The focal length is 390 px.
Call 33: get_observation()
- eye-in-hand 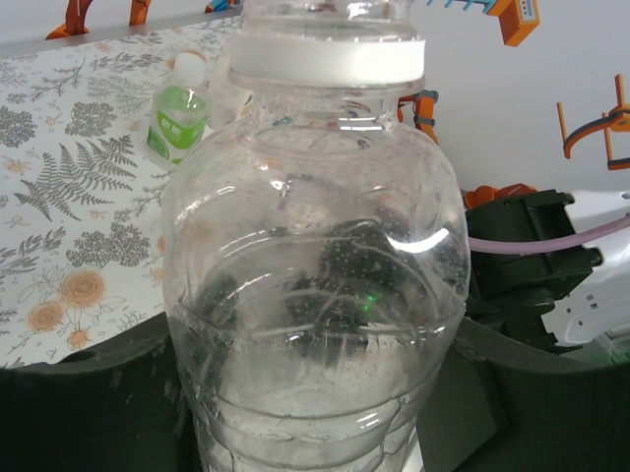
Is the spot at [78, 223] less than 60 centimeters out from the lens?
Yep.
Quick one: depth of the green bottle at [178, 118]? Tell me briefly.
44.5 centimeters.
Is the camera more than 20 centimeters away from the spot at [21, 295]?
Yep.
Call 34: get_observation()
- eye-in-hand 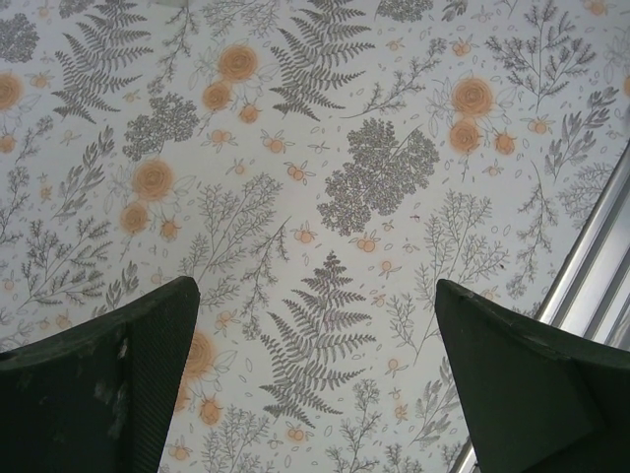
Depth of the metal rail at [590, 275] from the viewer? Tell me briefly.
That's 35.1 centimeters.
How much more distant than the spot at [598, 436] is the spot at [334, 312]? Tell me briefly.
29.4 centimeters more distance.
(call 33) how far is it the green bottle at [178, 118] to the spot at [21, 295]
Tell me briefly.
I'd say 24.7 centimeters.
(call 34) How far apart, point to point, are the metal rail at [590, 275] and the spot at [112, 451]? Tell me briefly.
Somewhere around 40.2 centimeters.
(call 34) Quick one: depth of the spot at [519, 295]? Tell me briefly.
35.1 centimeters, roughly.
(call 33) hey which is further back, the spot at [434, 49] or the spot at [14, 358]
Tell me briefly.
It's the spot at [434, 49].
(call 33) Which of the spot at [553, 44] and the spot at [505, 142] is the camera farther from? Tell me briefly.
The spot at [505, 142], it's more distant.
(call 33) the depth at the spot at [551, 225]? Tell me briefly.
Looks like 26.5 centimeters.
